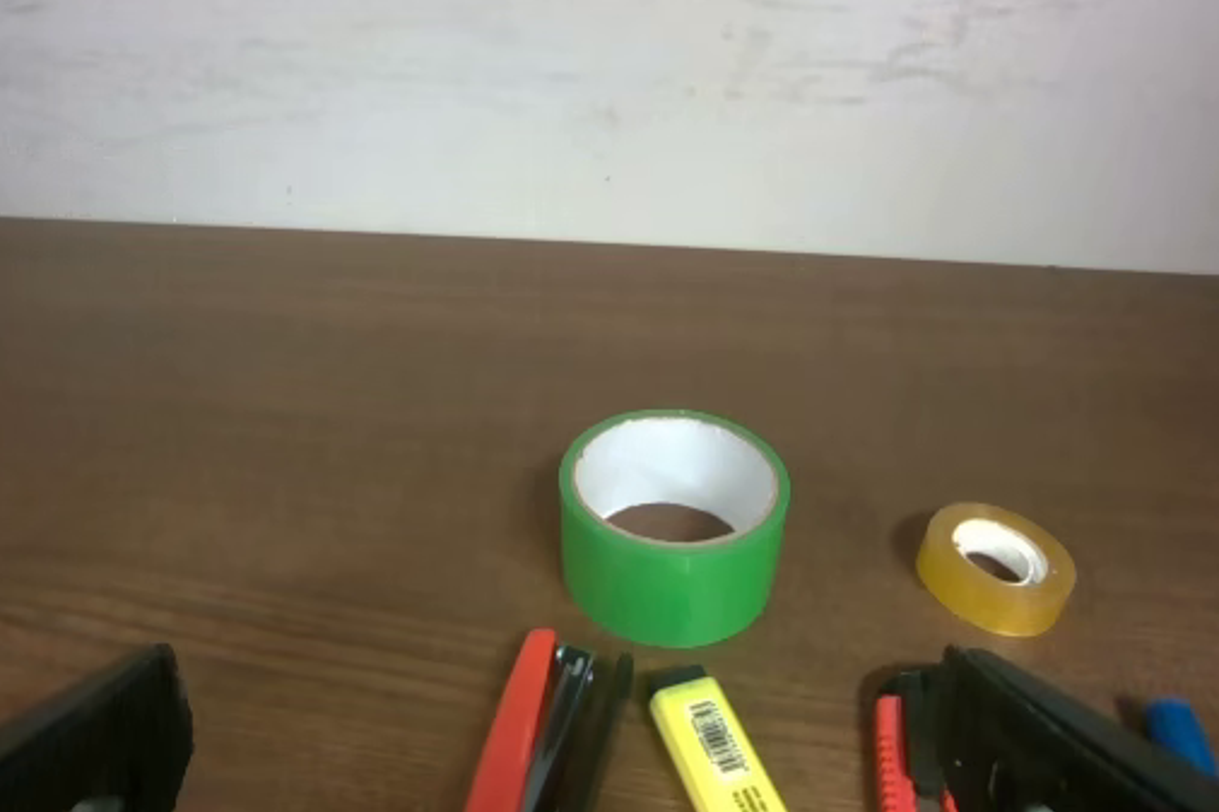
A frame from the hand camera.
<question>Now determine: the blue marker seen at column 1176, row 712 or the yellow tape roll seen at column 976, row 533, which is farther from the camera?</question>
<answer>The yellow tape roll</answer>
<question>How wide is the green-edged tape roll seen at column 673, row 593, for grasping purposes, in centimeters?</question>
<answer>8.0 cm</answer>
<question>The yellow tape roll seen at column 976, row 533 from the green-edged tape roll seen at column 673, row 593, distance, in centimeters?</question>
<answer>14.1 cm</answer>
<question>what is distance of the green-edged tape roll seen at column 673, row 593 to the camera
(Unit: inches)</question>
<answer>11.0 in</answer>
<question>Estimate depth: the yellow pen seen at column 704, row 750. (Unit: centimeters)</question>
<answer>24.5 cm</answer>
